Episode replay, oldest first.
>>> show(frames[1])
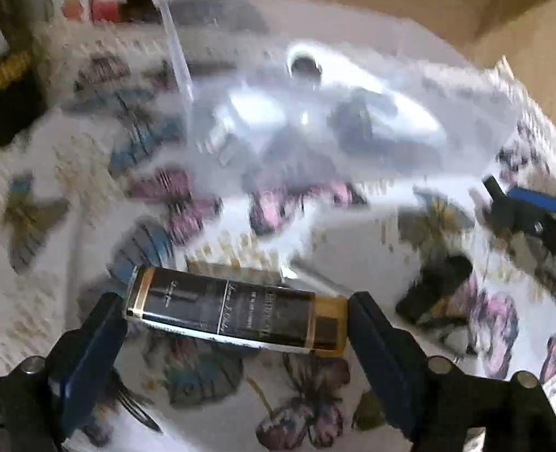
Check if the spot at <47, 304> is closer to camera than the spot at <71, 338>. no
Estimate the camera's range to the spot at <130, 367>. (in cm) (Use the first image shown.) about 12.0 centimeters
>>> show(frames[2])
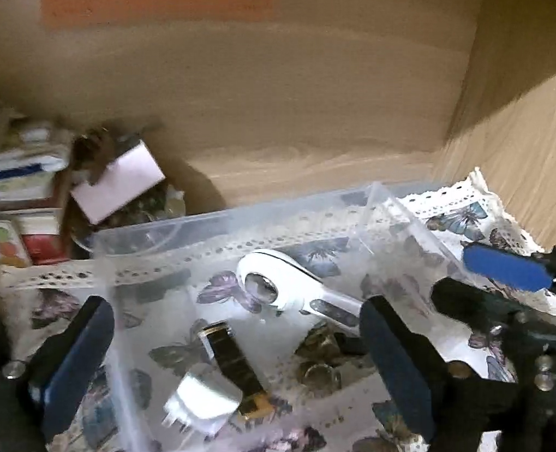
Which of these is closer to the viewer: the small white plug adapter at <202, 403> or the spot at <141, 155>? the small white plug adapter at <202, 403>
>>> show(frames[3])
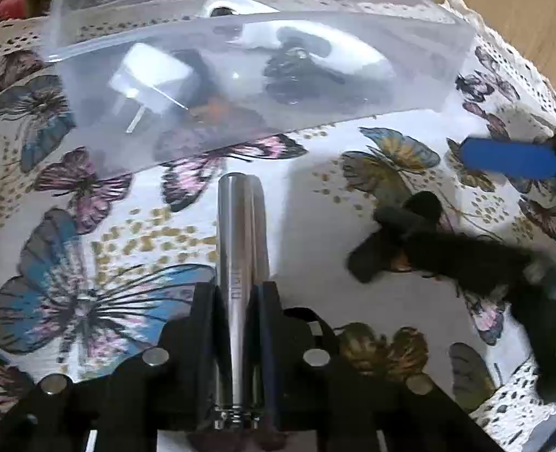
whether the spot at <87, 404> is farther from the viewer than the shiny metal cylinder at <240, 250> no
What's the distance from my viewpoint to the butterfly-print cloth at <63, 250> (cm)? about 12.2 centimeters
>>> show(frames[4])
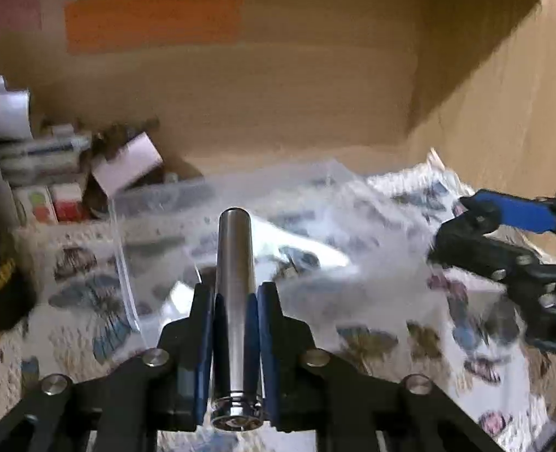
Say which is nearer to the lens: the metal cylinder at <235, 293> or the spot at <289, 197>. the metal cylinder at <235, 293>
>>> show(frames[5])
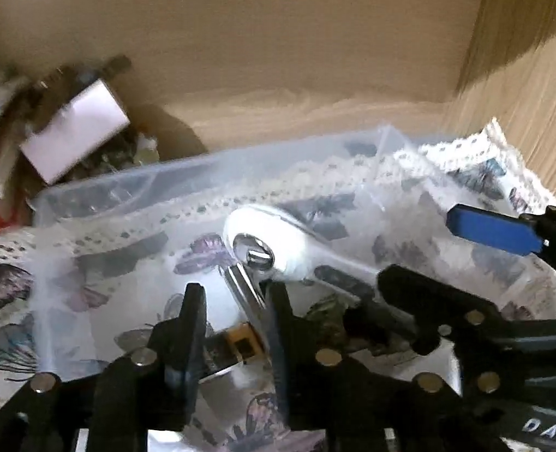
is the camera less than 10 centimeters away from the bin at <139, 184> no
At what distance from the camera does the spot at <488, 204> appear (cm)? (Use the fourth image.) about 17.2 centimeters
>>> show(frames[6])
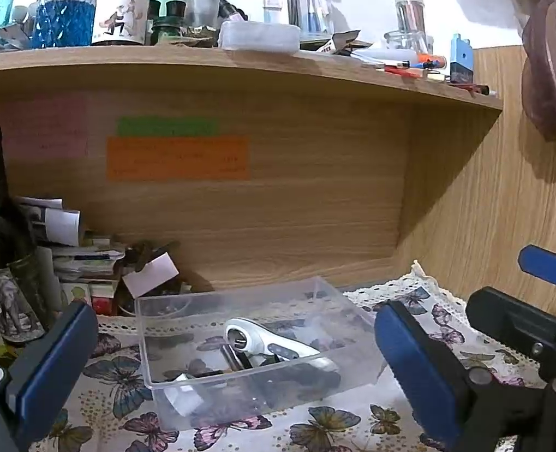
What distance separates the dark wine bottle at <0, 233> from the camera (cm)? about 23.4 centimeters
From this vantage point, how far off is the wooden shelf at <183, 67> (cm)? about 24.4 centimeters
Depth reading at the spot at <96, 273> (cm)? about 34.8 centimeters
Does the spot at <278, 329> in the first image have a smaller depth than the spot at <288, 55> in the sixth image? yes
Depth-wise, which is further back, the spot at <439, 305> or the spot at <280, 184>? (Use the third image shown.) the spot at <280, 184>
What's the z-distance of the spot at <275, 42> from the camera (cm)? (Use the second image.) about 28.5 centimeters
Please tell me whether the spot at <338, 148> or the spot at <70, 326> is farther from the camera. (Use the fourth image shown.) the spot at <338, 148>
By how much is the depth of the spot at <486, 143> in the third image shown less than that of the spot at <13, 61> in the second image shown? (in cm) 4.2 centimeters
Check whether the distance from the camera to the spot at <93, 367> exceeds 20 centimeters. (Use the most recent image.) yes
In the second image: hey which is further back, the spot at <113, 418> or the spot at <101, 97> the spot at <101, 97>
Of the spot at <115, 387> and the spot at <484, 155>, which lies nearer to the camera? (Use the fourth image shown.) the spot at <115, 387>
